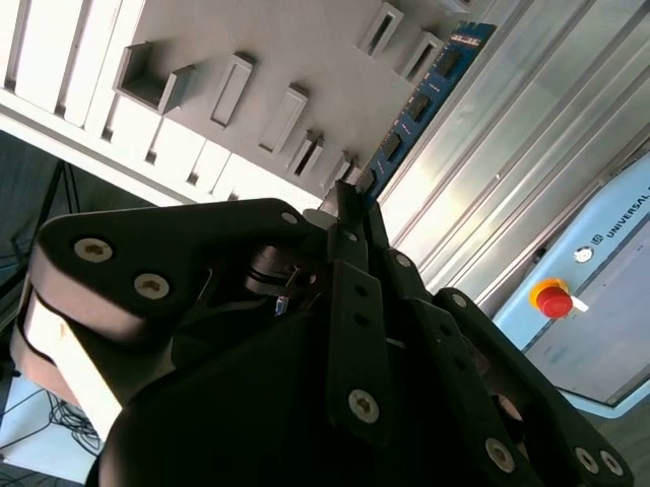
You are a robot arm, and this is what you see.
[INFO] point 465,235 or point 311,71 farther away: Point 465,235.
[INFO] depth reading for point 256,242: 10.5 centimeters.
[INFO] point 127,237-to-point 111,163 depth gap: 27.7 centimeters.
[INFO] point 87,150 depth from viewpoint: 35.3 centimeters.
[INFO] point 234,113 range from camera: 32.6 centimeters.
